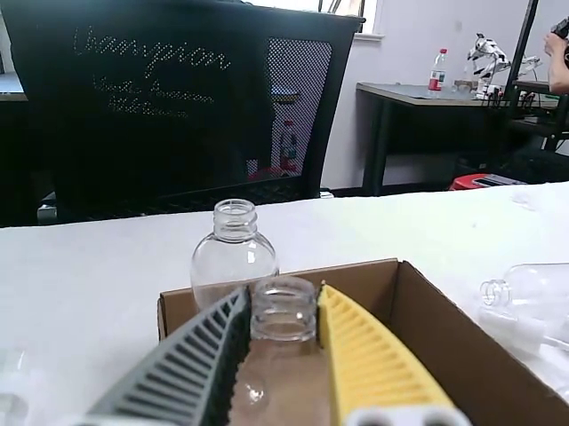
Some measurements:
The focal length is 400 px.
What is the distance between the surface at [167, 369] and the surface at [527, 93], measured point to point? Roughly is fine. roughly 102 in
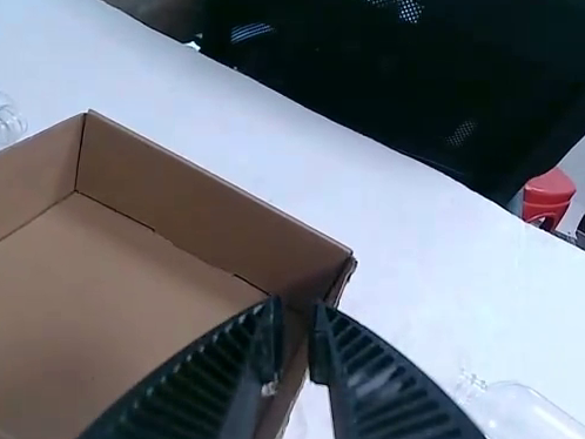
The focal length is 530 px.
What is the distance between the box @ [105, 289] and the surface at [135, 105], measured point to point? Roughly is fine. roughly 7 in
